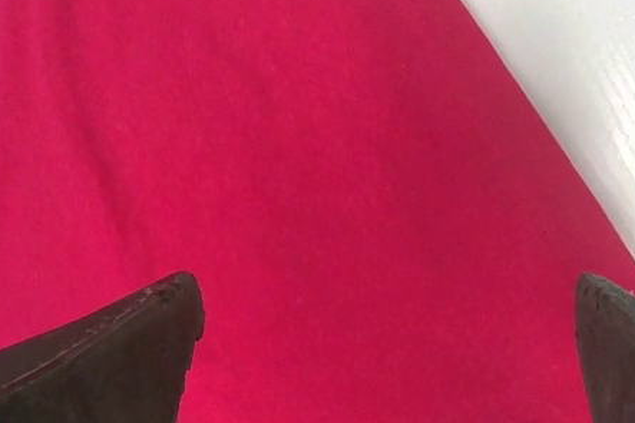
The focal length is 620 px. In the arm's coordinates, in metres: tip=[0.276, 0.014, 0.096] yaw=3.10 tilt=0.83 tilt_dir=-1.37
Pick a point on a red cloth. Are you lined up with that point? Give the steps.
Red cloth: pixel (155, 76)
Going straight down, the gripper lands at: (448, 248)
Gap right in the picture ≈ -0.123 m
Gap up in the picture ≈ 0.068 m
Picture right, in the arm's axes = (cos(yaw), sin(yaw)) = (cos(3.10), sin(3.10)) = (-0.999, 0.042)
Picture up, in the arm's axes = (-sin(yaw), cos(yaw)) = (-0.042, -0.999)
Move = gap right · picture right + gap up · picture up = -0.123 · (-0.999, 0.042) + 0.068 · (-0.042, -0.999) = (0.120, -0.073) m
New position = tip + move = (0.276, 0.014) + (0.120, -0.073) = (0.396, -0.059) m
Length of the move = √(0.120² + (-0.073)²) = 0.140 m
Lined up (within 0.02 m)? 0.140 ≥ 0.02, so no
